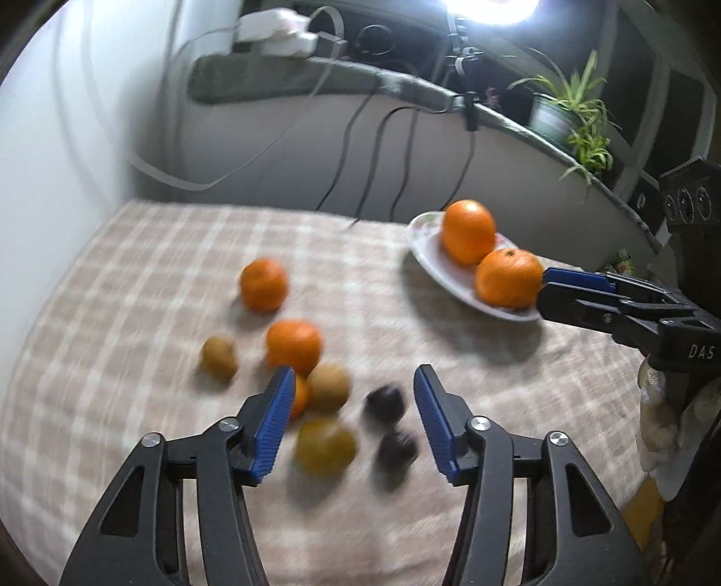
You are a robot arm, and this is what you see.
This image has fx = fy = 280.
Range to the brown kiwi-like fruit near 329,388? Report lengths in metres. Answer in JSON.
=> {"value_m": 0.151}
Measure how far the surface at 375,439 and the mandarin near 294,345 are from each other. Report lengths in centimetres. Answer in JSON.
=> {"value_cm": 7.5}
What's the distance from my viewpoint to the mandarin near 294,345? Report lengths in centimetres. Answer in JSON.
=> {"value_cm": 15.9}
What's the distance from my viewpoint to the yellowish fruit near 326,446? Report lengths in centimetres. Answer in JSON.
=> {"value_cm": 11.9}
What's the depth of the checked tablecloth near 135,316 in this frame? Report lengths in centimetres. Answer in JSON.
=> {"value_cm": 16.6}
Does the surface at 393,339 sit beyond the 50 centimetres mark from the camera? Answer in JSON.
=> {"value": false}
